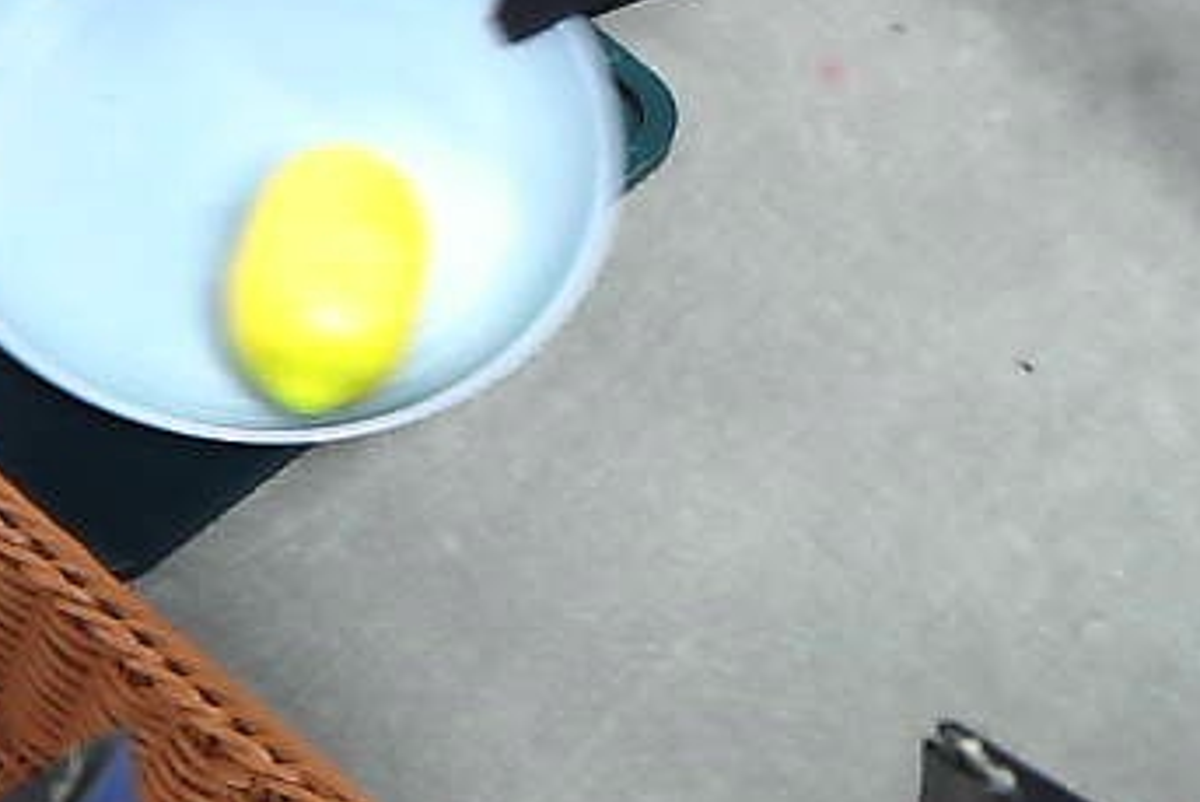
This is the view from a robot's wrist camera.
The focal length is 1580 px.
Which image direction, right or left, takes a centred tool toward the lemon?
Answer: Left
If you kept only the pixel columns with index below width / 2, would the lemon still be visible?
Answer: Yes
